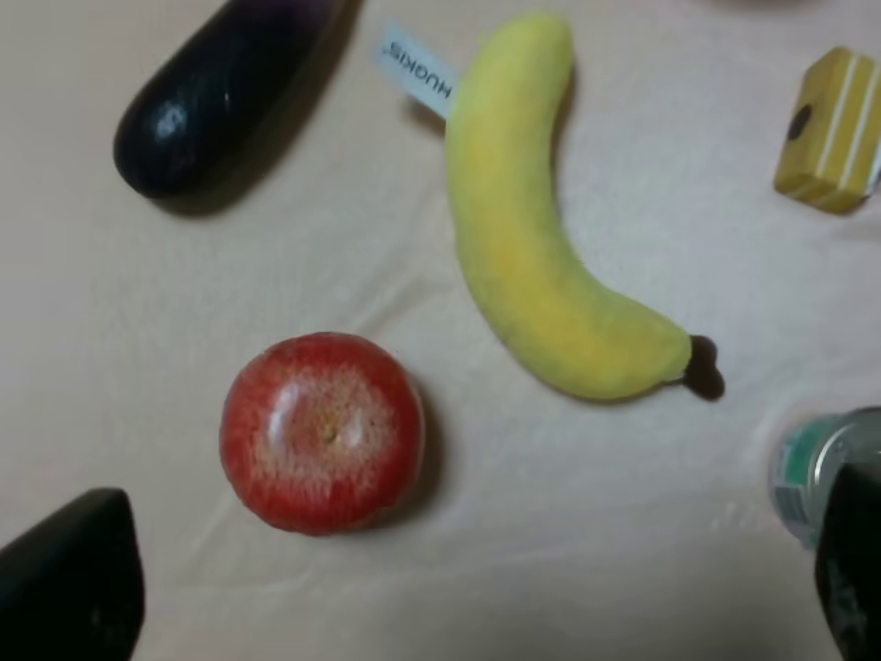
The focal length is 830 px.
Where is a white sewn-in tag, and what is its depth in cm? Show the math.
Pixel: (423, 75)
Edge pixels: (381, 42), (452, 98)
Span in the image = √((452 - 381)² + (98 - 42)²) = 90 px
Actual span ≈ 3.6 cm
Depth = focal length · actual span / span in the image = 830 · 3.6 / 90 = 33.2 cm
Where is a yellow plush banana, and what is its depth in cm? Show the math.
Pixel: (585, 338)
Edge pixels: (475, 61), (626, 395)
Span in the image = √((626 - 475)² + (395 - 61)²) = 367 px
Actual span ≈ 14.9 cm
Depth = focal length · actual span / span in the image = 830 · 14.9 / 367 = 33.7 cm
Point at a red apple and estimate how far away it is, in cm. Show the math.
Pixel: (322, 427)
Edge pixels: (220, 434), (423, 434)
Span in the image = 423 - 220 = 203 px
Actual span ≈ 7.0 cm
Depth = focal length · actual span / span in the image = 830 · 7.0 / 203 = 28.6 cm
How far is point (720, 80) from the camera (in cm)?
39.7
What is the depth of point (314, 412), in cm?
28.0
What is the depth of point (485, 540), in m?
0.35
